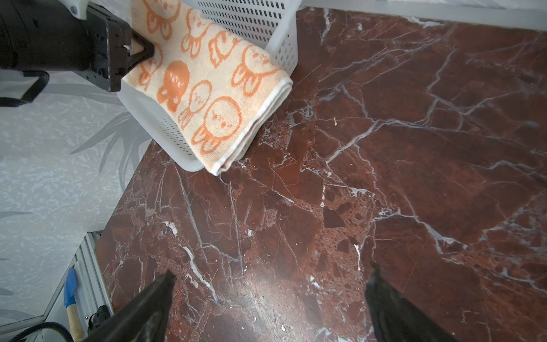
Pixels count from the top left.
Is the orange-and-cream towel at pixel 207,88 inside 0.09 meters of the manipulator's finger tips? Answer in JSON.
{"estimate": false}
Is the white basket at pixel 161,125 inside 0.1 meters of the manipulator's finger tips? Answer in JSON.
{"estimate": false}
